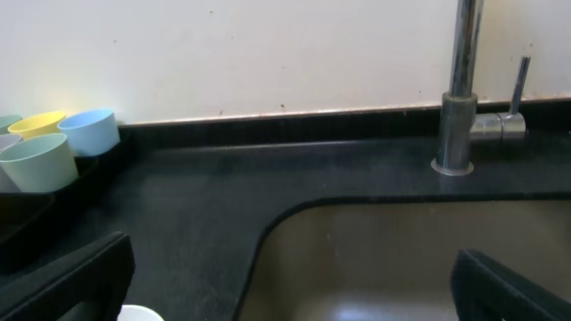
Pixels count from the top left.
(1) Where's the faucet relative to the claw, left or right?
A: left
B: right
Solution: B: right
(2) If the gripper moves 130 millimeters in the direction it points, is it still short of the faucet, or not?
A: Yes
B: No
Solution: A: Yes
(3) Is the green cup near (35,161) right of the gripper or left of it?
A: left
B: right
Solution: A: left
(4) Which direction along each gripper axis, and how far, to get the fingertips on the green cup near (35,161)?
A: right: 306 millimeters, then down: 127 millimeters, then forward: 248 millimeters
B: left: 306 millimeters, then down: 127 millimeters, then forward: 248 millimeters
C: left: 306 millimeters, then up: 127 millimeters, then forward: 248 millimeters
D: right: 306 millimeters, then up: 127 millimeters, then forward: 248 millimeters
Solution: B: left: 306 millimeters, then down: 127 millimeters, then forward: 248 millimeters
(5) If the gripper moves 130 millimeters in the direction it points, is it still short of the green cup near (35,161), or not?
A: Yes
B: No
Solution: A: Yes
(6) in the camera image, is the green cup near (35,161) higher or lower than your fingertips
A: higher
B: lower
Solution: A: higher
